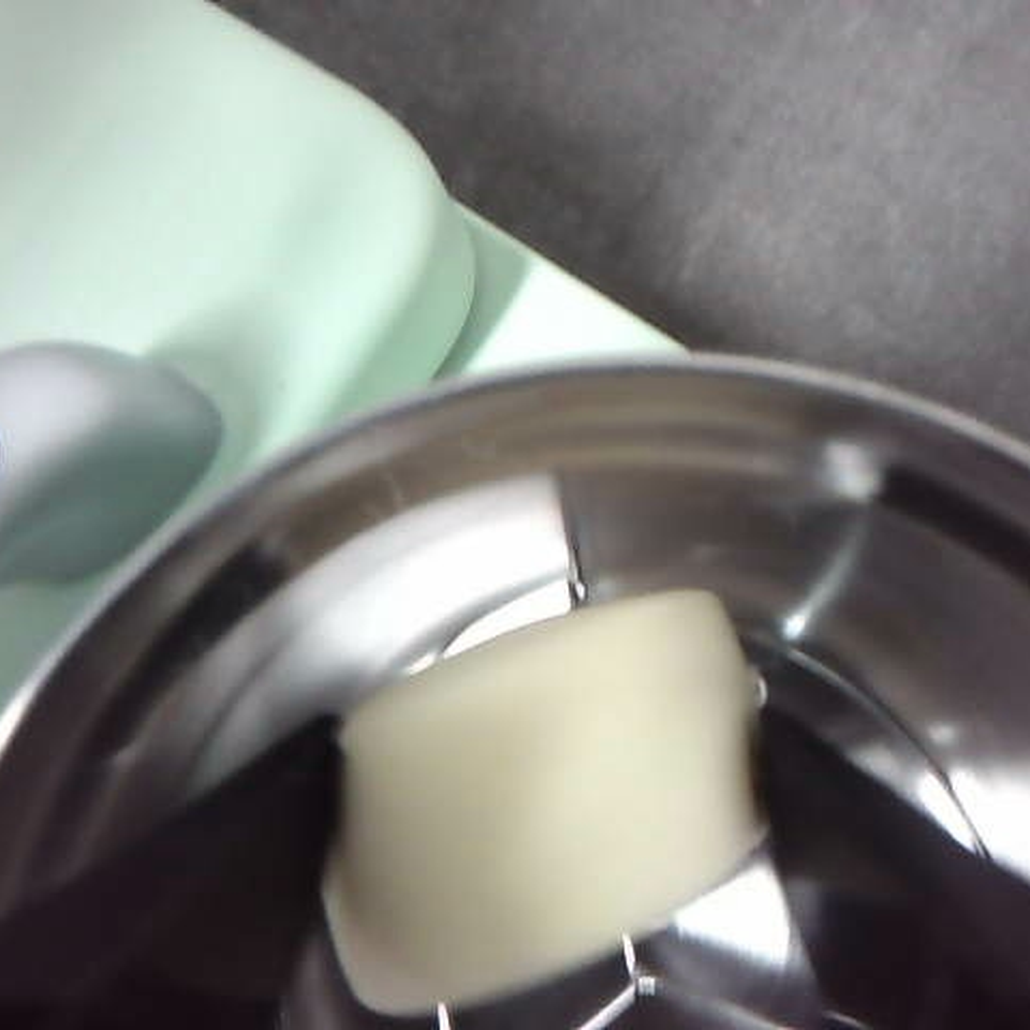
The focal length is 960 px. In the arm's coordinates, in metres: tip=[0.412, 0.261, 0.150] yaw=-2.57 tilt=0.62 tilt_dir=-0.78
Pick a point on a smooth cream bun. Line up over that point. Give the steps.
Smooth cream bun: pixel (543, 784)
Where the gripper would land: (555, 744)
Gap right in the picture ~ 0.001 m
Gap up in the picture ~ -0.004 m
Picture right, in the arm's axes = (cos(yaw), sin(yaw)) = (cos(-2.57), sin(-2.57)) = (-0.841, -0.541)
Picture up, in the arm's axes = (-sin(yaw), cos(yaw)) = (0.541, -0.841)
Move = gap right * picture right + gap up * picture up = 0.001 * (-0.841, -0.541) + (-0.004) * (0.541, -0.841) = (-0.003, 0.003) m
Goal = tip + move = (0.412, 0.261) + (-0.003, 0.003) = (0.409, 0.264) m
Distance to move = sqrt((-0.003)**2 + 0.003**2) = 0.004 m
Lined up to begin with (within 0.02 m)? 0.004 < 0.02, so yes
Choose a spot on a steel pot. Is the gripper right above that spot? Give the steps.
Steel pot: pixel (979, 625)
Where the gripper would land: (555, 744)
Gap right in the picture ~ 0.048 m
Gap up in the picture ~ 0.013 m
Picture right, in the arm's axes = (cos(yaw), sin(yaw)) = (cos(-2.57), sin(-2.57)) = (-0.841, -0.541)
Picture up, in the arm's axes = (-sin(yaw), cos(yaw)) = (0.541, -0.841)
Move = gap right * picture right + gap up * picture up = 0.048 * (-0.841, -0.541) + 0.013 * (0.541, -0.841) = (-0.033, -0.037) m
Goal = tip + move = (0.412, 0.261) + (-0.033, -0.037) = (0.379, 0.224) m
Distance to move = sqrt((-0.033)**2 + (-0.037)**2) = 0.050 m
Lined up (within 0.02 m)? 0.050 >= 0.02, so no
